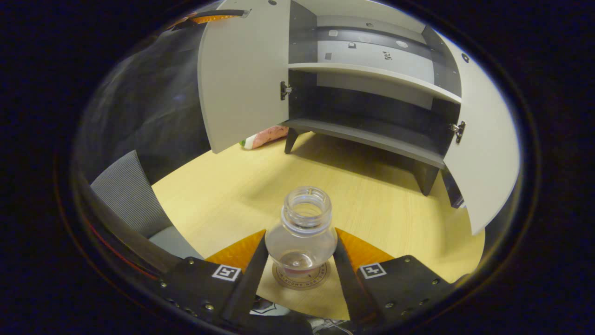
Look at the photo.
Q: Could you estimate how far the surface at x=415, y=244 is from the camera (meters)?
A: 0.221m
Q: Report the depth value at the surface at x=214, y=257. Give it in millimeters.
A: 80mm
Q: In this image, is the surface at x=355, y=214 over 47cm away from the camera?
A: no
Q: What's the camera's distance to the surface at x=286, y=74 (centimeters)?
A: 32.8cm
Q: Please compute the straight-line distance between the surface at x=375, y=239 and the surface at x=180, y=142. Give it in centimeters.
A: 84.1cm
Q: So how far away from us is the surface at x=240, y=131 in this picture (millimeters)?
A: 282mm
